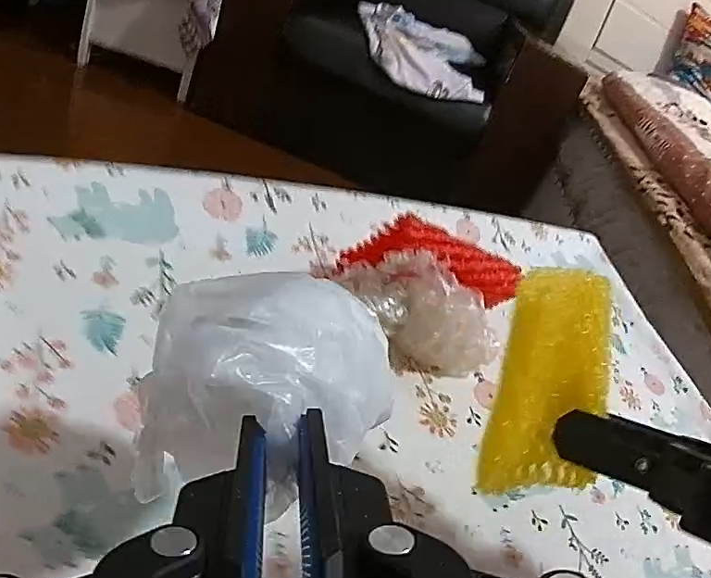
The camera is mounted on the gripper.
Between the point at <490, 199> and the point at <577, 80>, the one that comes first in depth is the point at <577, 80>.
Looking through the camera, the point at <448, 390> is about 29cm away.
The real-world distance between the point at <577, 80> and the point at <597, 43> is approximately 62cm.
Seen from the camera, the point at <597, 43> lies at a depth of 167cm.
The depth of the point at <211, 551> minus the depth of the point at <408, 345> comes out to -20cm.
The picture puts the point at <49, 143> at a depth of 113cm.
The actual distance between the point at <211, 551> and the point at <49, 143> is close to 131cm.
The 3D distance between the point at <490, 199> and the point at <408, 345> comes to 121cm.
